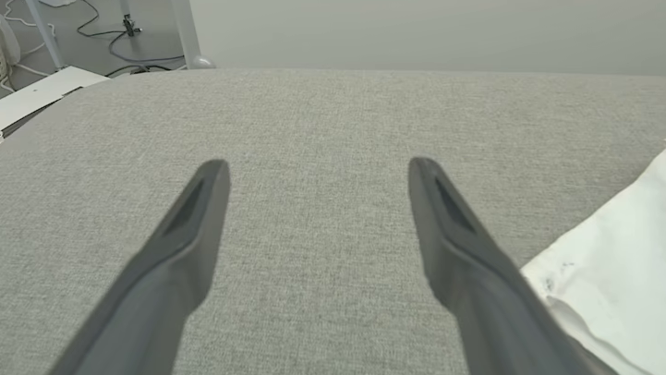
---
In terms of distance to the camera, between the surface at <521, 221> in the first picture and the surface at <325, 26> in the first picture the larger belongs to the surface at <325, 26> in the first picture.
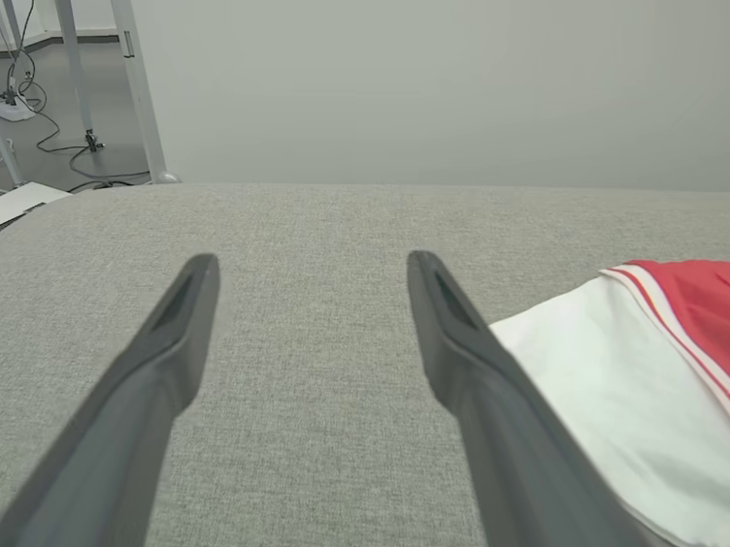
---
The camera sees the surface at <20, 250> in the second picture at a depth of 313 millimetres.
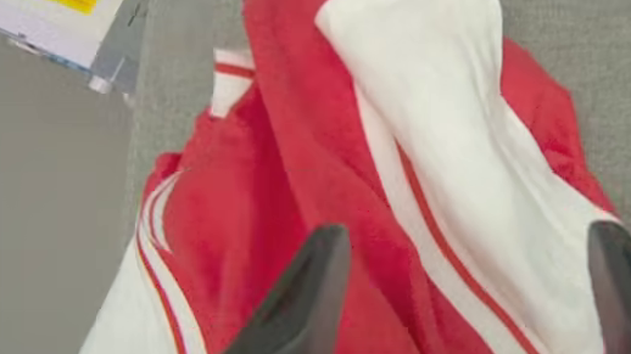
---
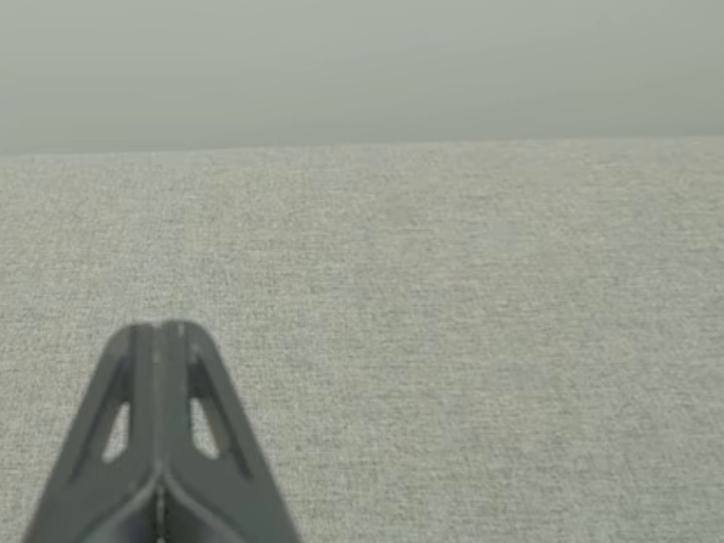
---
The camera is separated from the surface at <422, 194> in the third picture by 145 millimetres.
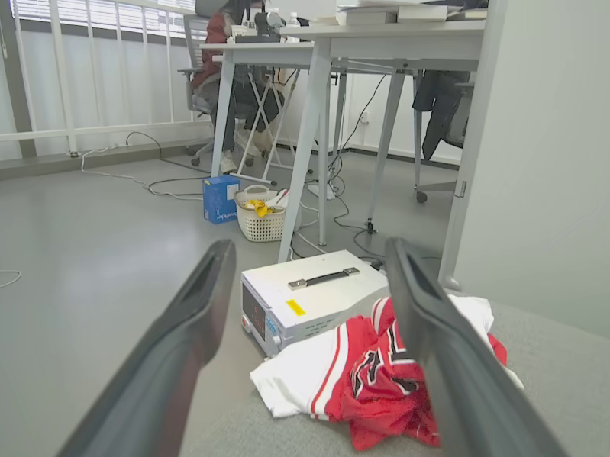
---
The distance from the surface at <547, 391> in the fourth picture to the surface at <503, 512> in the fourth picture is 52 millimetres.
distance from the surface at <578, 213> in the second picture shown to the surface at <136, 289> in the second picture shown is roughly 314 millimetres
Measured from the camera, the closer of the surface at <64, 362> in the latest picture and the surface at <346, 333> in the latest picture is the surface at <346, 333> in the latest picture.
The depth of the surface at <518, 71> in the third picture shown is 163 millimetres.
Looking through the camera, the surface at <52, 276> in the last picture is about 1119 millimetres away.
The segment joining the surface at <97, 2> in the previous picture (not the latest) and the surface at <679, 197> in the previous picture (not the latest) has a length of 392 millimetres.
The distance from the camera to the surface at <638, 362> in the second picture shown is 245 millimetres.
